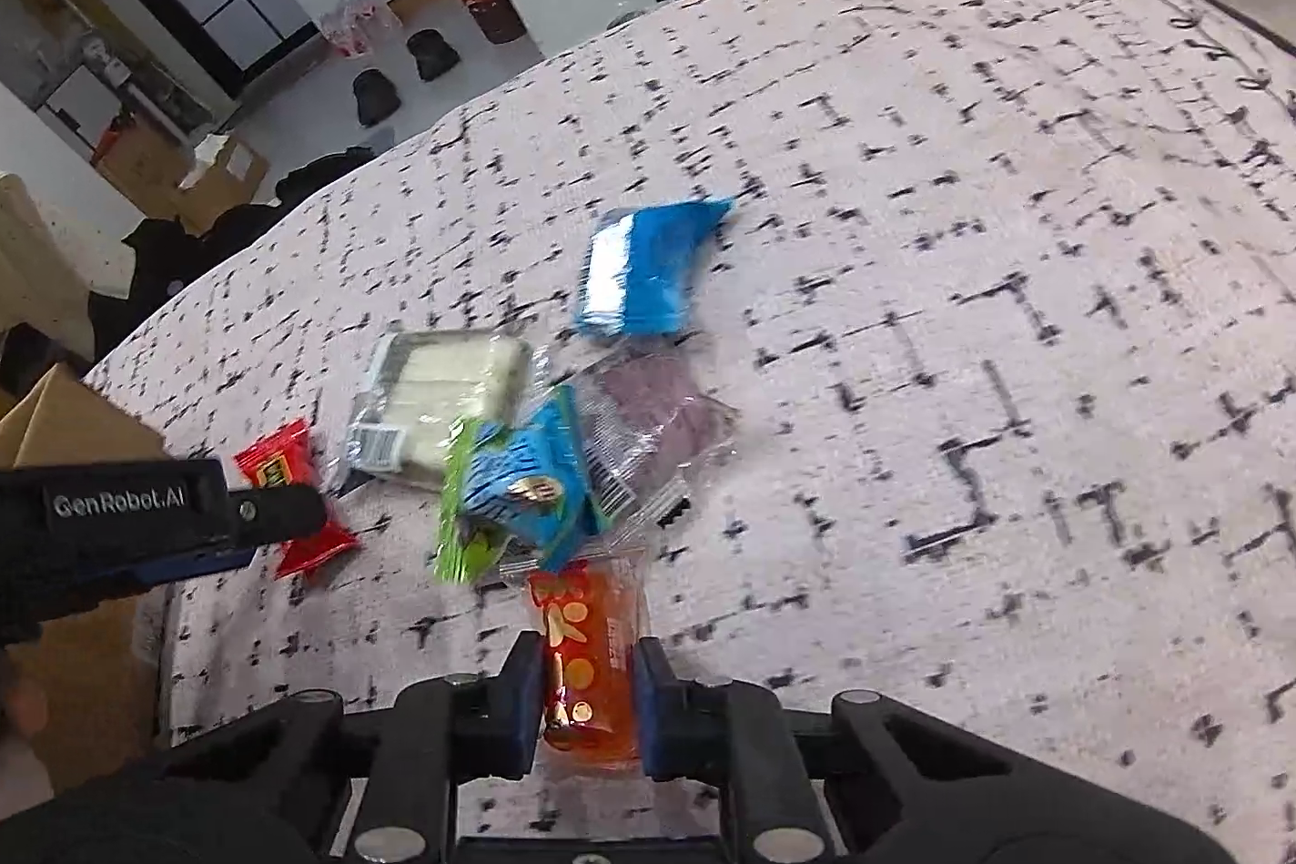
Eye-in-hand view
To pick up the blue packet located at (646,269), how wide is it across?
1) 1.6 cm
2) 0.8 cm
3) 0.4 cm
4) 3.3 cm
4) 3.3 cm

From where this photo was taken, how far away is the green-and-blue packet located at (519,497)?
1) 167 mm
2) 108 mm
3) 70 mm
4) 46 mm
1) 167 mm

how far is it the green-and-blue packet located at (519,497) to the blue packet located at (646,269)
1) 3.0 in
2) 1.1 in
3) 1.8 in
1) 3.0 in

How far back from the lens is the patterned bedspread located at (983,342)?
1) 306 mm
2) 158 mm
2) 158 mm

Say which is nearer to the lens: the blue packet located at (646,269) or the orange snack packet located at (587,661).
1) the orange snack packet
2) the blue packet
1) the orange snack packet

